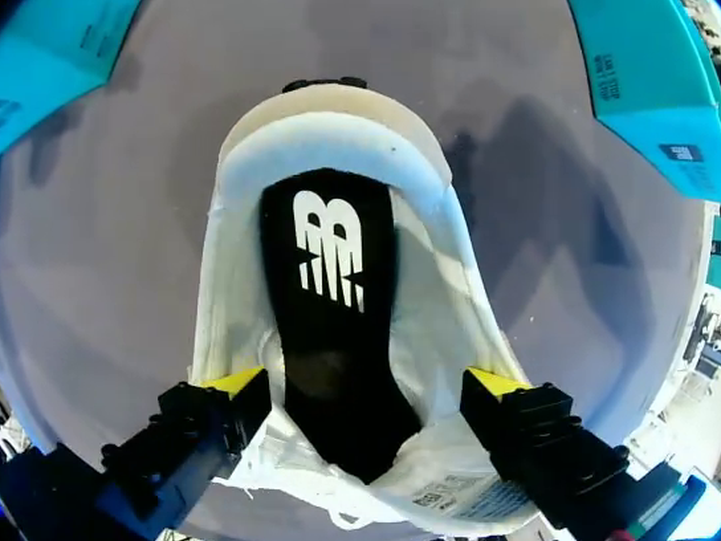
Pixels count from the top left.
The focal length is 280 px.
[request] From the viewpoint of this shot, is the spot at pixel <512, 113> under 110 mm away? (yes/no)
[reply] no
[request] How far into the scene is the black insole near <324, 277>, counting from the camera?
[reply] approximately 124 mm
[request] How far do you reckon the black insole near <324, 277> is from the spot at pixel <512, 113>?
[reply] approximately 173 mm
